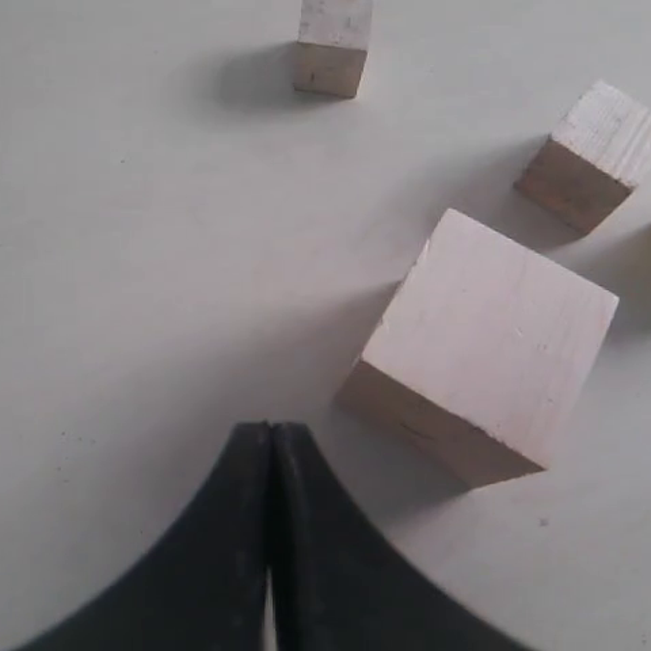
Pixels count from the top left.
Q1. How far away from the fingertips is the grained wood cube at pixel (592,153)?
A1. ~28.5 centimetres

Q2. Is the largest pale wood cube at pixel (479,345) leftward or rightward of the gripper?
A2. right

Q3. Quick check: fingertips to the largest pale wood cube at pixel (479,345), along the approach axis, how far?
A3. ~13.4 centimetres

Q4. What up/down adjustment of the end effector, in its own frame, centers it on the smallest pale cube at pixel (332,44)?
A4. up: 7.2 centimetres

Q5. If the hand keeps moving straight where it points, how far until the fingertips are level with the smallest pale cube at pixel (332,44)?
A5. ~28.8 centimetres

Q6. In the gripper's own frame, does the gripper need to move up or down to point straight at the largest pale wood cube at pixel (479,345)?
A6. down

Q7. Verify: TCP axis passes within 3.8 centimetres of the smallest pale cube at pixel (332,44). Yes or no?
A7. no

